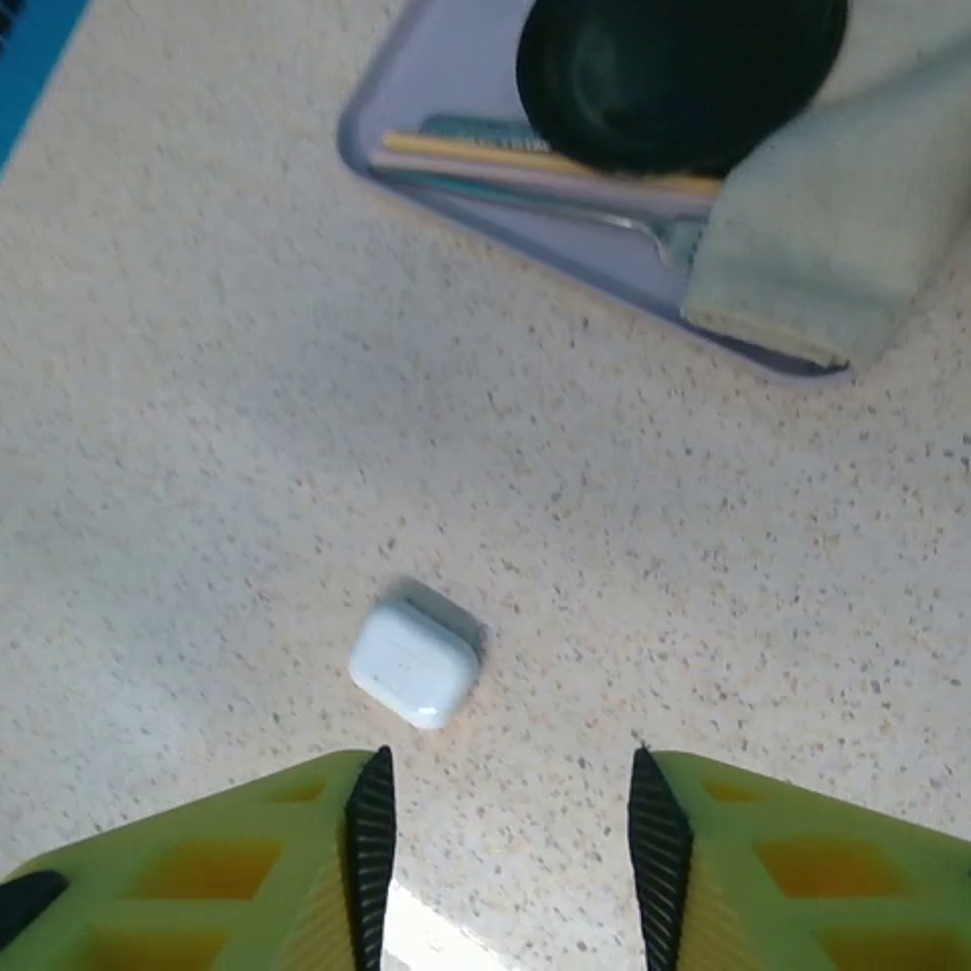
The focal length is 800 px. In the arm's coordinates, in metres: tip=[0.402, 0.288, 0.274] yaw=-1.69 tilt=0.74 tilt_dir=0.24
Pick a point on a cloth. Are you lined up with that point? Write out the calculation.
Cloth: pixel (860, 223)
Spot straight below the gripper: (697, 707)
Error right in the image ≈ 0.078 m
Error up in the image ≈ 0.185 m
Image right, in the arm's axes = (cos(yaw), sin(yaw)) = (cos(-1.69), sin(-1.69)) = (-0.119, -0.993)
Image up, in the arm's axes = (-sin(yaw), cos(yaw)) = (0.993, -0.119)
Move = error right × image right + error up × image up = 0.078 × (-0.119, -0.993) + 0.185 × (0.993, -0.119) = (0.174, -0.099) m
Target = tip + move = (0.402, 0.288) + (0.174, -0.099) = (0.576, 0.189) m
Length of the move = √(0.174² + (-0.099)²) = 0.200 m
Lined up (within 0.02 m)? 0.200 ≥ 0.02, so no
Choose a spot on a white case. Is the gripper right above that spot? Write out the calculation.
White case: pixel (415, 658)
Spot straight below the gripper: (697, 707)
Error right in the image ≈ -0.119 m
Error up in the image ≈ 0.021 m
Image right, in the arm's axes = (cos(yaw), sin(yaw)) = (cos(-1.69), sin(-1.69)) = (-0.119, -0.993)
Image up, in the arm's axes = (-sin(yaw), cos(yaw)) = (0.993, -0.119)
Move = error right × image right + error up × image up = -0.119 × (-0.119, -0.993) + 0.021 × (0.993, -0.119) = (0.035, 0.116) m
Target = tip + move = (0.402, 0.288) + (0.035, 0.116) = (0.437, 0.404) m
Length of the move = √(0.035² + 0.116²) = 0.121 m
Lined up (within 0.02 m)? 0.121 ≥ 0.02, so no
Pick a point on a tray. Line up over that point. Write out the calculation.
Tray: pixel (379, 126)
Spot straight below the gripper: (697, 707)
Error right in the image ≈ -0.148 m
Error up in the image ≈ 0.306 m
Image right, in the arm's axes = (cos(yaw), sin(yaw)) = (cos(-1.69), sin(-1.69)) = (-0.119, -0.993)
Image up, in the arm's axes = (-sin(yaw), cos(yaw)) = (0.993, -0.119)
Move = error right × image right + error up × image up = -0.148 × (-0.119, -0.993) + 0.306 × (0.993, -0.119) = (0.321, 0.111) m
Target = tip + move = (0.402, 0.288) + (0.321, 0.111) = (0.723, 0.399) m
Length of the move = √(0.321² + 0.111²) = 0.340 m
Lined up to begin with (within 0.02 m)? 0.340 ≥ 0.02, so no
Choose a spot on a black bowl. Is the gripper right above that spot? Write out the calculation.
Black bowl: pixel (678, 71)
Spot straight below the gripper: (697, 707)
Error right in the image ≈ 0.012 m, after correcting for the viewing angle (in raw pixels, the point is left of the landing spot)
Error up in the image ≈ 0.289 m
Image right, in the arm's axes = (cos(yaw), sin(yaw)) = (cos(-1.69), sin(-1.69)) = (-0.119, -0.993)
Image up, in the arm's axes = (-sin(yaw), cos(yaw)) = (0.993, -0.119)
Move = error right × image right + error up × image up = 0.012 × (-0.119, -0.993) + 0.289 × (0.993, -0.119) = (0.286, -0.046) m
Target = tip + move = (0.402, 0.288) + (0.286, -0.046) = (0.688, 0.242) m
Length of the move = √(0.286² + (-0.046)²) = 0.290 m
Lined up (within 0.02 m)? 0.290 ≥ 0.02, so no
